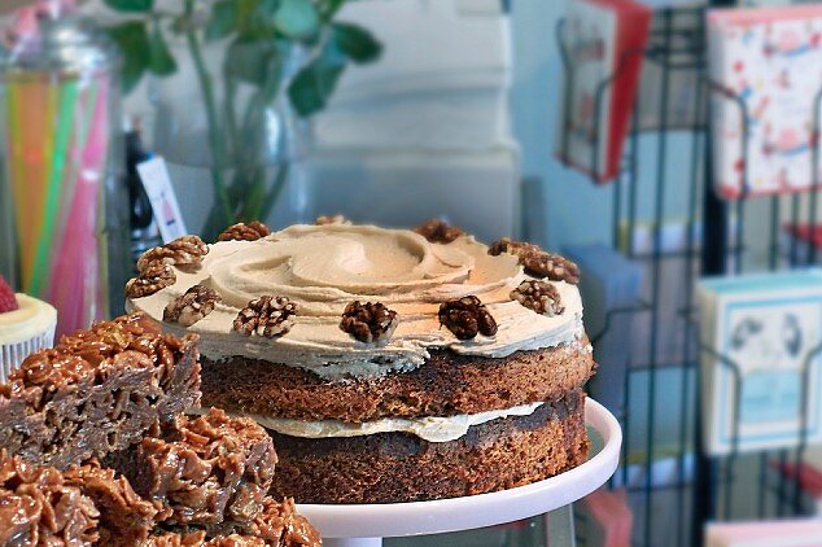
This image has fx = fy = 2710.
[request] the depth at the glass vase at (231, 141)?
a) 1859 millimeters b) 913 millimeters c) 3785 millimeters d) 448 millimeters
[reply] a
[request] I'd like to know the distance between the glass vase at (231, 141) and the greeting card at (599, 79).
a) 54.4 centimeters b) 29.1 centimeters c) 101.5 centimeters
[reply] b
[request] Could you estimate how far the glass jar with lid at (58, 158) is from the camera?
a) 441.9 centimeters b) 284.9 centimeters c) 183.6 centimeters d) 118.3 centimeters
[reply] c
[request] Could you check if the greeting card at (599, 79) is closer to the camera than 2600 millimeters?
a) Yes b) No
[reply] a
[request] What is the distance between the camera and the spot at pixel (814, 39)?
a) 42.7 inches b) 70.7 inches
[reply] b
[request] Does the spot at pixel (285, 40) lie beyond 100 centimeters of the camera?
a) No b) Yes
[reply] b
